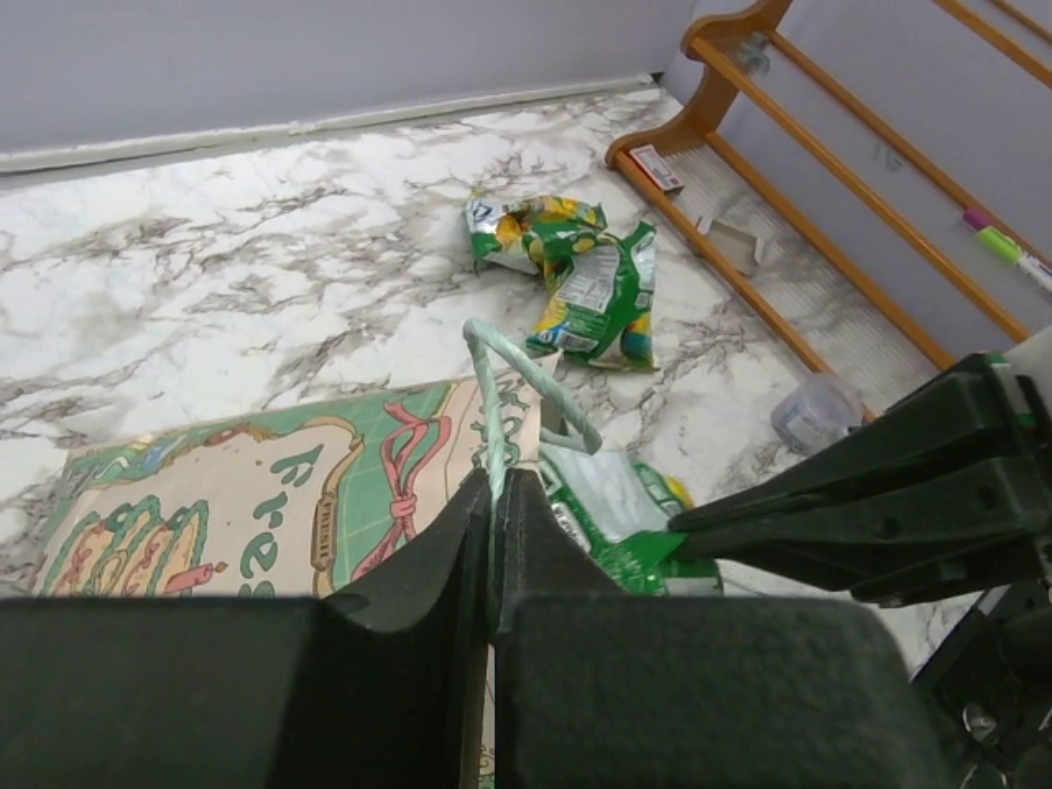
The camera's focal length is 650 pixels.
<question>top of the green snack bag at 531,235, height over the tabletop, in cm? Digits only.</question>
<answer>9.1</answer>
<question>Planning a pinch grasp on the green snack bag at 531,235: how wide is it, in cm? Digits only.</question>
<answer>6.7</answer>
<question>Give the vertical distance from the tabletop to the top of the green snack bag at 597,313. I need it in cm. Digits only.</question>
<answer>9.4</answer>
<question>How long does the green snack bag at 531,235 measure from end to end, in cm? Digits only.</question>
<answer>10.9</answer>
